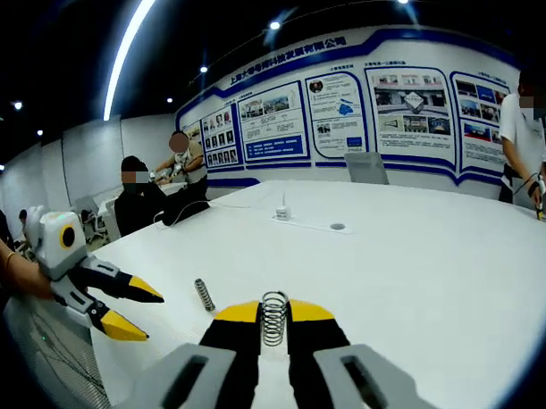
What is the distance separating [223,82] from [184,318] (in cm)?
361.2

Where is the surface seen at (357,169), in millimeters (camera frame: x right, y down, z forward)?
(637, -274, 1316)

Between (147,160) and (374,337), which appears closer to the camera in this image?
(374,337)

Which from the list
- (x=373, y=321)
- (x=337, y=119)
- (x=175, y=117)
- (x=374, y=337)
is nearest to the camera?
(x=374, y=337)

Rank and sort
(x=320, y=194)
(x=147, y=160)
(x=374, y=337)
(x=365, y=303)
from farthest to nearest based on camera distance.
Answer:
1. (x=147, y=160)
2. (x=320, y=194)
3. (x=365, y=303)
4. (x=374, y=337)

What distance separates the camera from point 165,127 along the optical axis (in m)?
4.074

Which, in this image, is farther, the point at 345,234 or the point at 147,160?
the point at 147,160

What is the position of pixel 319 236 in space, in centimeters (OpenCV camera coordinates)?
(11.4, 7.7, 44.7)

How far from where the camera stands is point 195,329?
207mm

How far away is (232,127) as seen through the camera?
9.927ft

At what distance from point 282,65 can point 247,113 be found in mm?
967

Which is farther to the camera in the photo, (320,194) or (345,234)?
(320,194)

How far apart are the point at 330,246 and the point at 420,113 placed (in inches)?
78.50

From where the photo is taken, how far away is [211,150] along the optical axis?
3.588 metres

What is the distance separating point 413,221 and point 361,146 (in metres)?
1.742

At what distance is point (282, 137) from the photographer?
2524mm

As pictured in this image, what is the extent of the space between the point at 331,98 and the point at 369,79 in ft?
1.771

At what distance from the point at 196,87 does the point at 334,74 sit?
3.045 m

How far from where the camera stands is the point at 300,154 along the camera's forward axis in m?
2.447

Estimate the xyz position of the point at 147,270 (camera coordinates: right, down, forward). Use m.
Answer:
(-0.305, 0.156, 0.363)

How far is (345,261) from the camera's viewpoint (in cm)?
33.3

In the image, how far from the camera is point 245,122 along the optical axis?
283.0cm

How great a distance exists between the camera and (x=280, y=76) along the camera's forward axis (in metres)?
2.181
